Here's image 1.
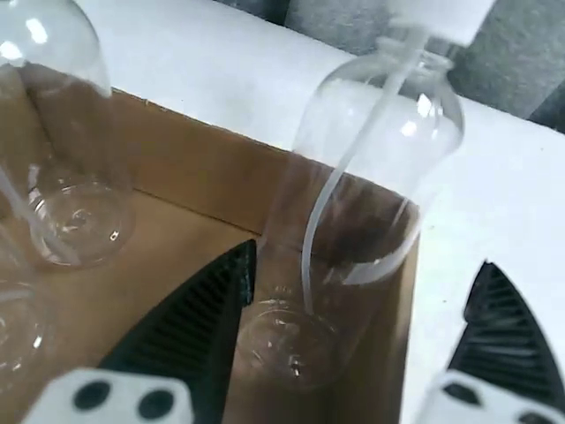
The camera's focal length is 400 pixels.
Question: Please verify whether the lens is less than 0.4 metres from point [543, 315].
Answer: yes

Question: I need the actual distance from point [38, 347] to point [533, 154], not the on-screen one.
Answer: about 0.297 metres

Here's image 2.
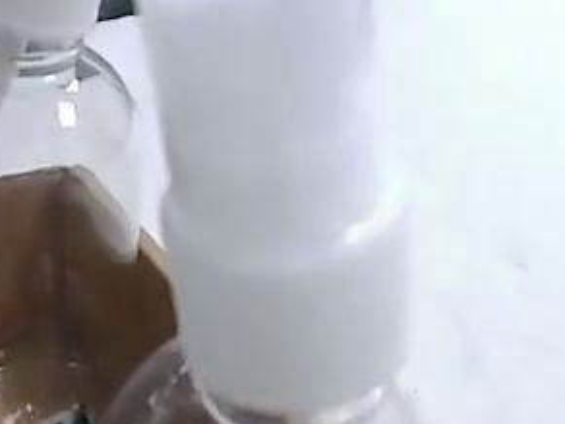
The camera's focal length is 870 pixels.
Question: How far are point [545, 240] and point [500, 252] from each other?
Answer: about 0.017 metres

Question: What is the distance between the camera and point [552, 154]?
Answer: about 0.336 metres

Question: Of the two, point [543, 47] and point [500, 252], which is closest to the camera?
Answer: point [500, 252]

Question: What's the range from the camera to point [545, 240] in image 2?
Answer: about 0.294 metres

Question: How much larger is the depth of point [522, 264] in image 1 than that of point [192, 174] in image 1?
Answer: about 0.044 metres

